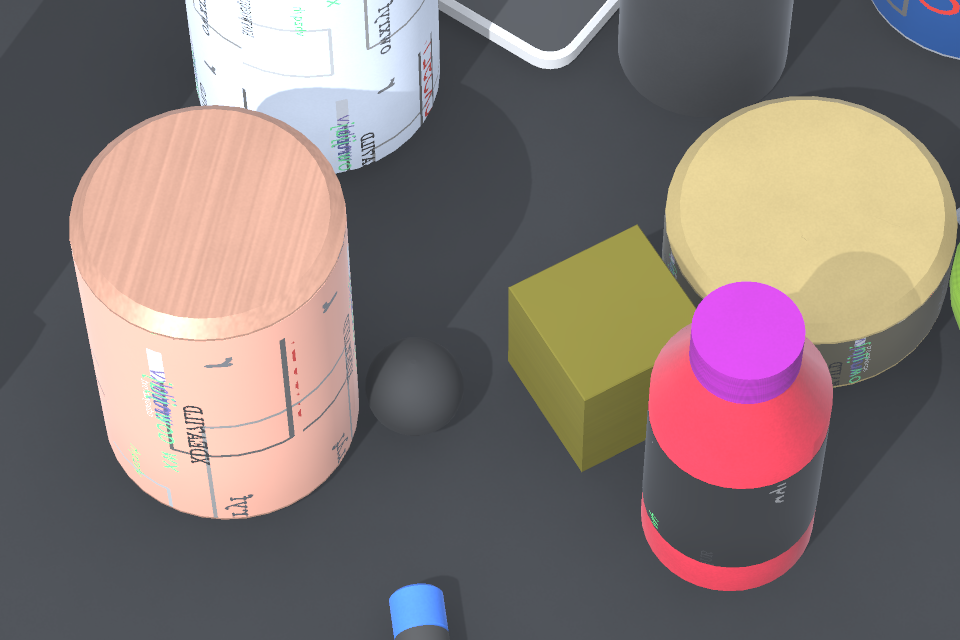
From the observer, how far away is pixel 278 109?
1.07m

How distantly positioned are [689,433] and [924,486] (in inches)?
4.27

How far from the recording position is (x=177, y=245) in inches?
37.80

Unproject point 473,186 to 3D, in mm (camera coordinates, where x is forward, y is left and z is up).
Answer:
(1100, 2, 40)

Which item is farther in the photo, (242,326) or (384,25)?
(384,25)

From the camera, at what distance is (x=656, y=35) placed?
1083 mm

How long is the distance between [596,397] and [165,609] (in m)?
0.14

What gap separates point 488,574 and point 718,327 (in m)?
0.12

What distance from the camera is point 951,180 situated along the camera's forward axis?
1.10 m

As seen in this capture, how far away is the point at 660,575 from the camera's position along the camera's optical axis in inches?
40.65

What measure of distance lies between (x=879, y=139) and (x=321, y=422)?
18.8 centimetres

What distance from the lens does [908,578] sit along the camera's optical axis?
103.2cm

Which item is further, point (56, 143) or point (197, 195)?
point (56, 143)

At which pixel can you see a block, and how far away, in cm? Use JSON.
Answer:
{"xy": [596, 341], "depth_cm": 102.2}

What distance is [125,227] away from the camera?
0.96 m

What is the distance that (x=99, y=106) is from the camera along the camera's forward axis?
111.5 cm

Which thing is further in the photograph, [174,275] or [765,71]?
[765,71]

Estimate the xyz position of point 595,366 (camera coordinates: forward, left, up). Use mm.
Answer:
(1018, -32, -13)
